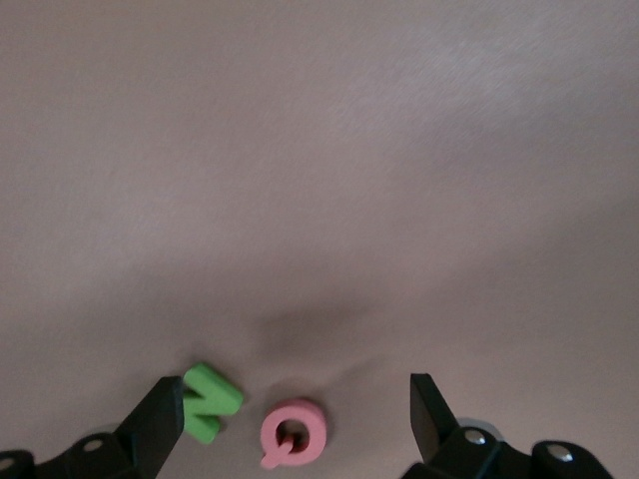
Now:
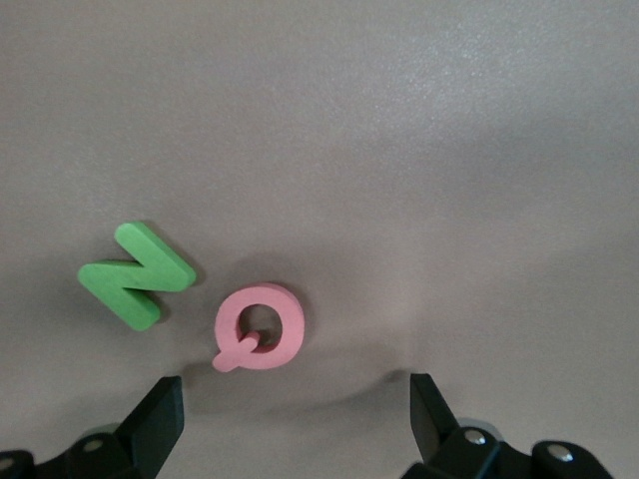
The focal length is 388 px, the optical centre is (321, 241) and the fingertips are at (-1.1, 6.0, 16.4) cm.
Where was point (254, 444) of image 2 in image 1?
out of view
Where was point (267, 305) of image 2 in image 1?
[297, 419]
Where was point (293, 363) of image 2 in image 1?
[320, 456]
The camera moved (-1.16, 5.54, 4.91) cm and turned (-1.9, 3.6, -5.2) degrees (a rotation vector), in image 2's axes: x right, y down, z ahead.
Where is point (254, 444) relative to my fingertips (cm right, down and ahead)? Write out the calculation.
Match in image 1: out of view, so can't triangulate
Depth by eye ≈ 15.7 cm
Right of the camera = (x - centre x) × depth / focal length = (254 - 321) × 15.7 / 388 = -2.7 cm
Down from the camera = (y - centre y) × depth / focal length = (444 - 241) × 15.7 / 388 = 8.2 cm
From the fingertips = (right, down, depth) - fingertips = (-2.7, 8.2, 15.7) - (-1.1, 6.0, 16.4) = (-1.6, 2.2, -0.7) cm
Would closing now pinch that exact spot? no
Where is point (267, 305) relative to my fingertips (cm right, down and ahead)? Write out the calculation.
Match in image 1: (297, 419)
Lens distortion: small
Without the rotation = (297, 419) rotated by (1.9, -3.6, 5.2) degrees = (258, 401)
Disparity in y = 401 - 305 = 96 px
Pixels from centre = 401 - 241 = 160 px
Depth = (focal length × move down - pixels from centre × move ahead) / disparity = (388 × 5.54 - 160 × 4.91) / 96 = (2149.52 - 785.6) / 96 = 1363.92 / 96 = 14.2 cm
Right of the camera = (x - centre x) × depth / focal length = (267 - 321) × 14.2 / 388 = -2.0 cm
Down from the camera = (y - centre y) × depth / focal length = (305 - 241) × 14.2 / 388 = 2.3 cm
From the fingertips = (right, down, depth) - fingertips = (-2.0, 2.3, 14.2) - (-1.1, 6.0, 16.4) = (-0.9, -3.7, -2.2) cm
Would closing now pinch that exact spot? no
